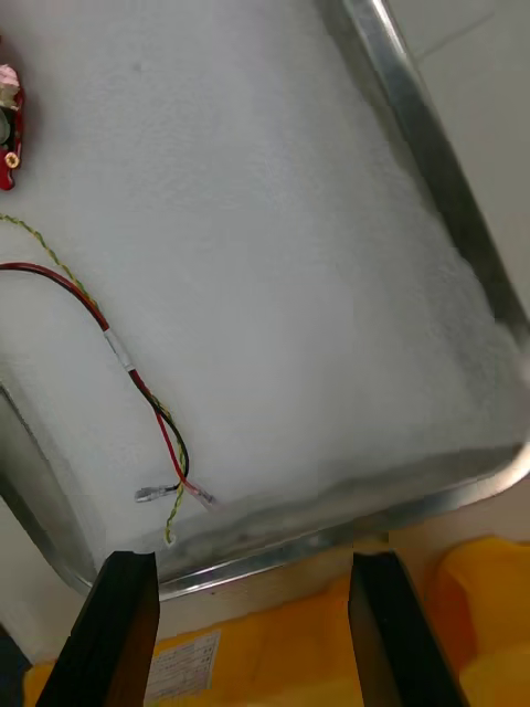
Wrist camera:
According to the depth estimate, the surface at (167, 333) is 21.0 centimeters from the camera.
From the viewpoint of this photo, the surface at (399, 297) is 18.6 centimeters away.
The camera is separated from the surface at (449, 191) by 14.9 centimeters.
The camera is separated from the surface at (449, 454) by 18.8 centimeters.
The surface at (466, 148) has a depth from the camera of 17.0 centimeters.
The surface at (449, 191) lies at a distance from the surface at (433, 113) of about 2.7 centimeters.
